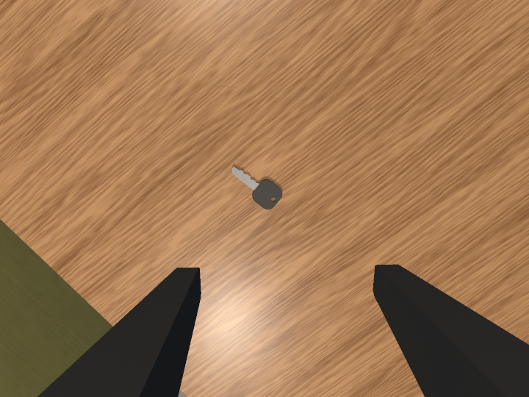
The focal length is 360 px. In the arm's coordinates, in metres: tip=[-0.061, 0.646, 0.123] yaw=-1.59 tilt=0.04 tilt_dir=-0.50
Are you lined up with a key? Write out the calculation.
Key: at (261, 190)
Where the gripper would land: (264, 177)
Error right in the picture ≈ -0.003 m
Error up in the picture ≈ -0.010 m
Picture right, in the arm's axes = (cos(yaw), sin(yaw)) = (cos(-1.59), sin(-1.59)) = (-0.019, -1.000)
Picture up, in the arm's axes = (-sin(yaw), cos(yaw)) = (1.000, -0.019)
Move = error right · picture right + error up · picture up = -0.003 · (-0.019, -1.000) + (-0.010) · (1.000, -0.019) = (-0.010, 0.003) m
Goal = tip + move = (-0.061, 0.646) + (-0.010, 0.003) = (-0.071, 0.649) m
Distance to move = √((-0.010)² + 0.003²) = 0.010 m
Lined up (within 0.02 m)? 0.010 < 0.02, so yes
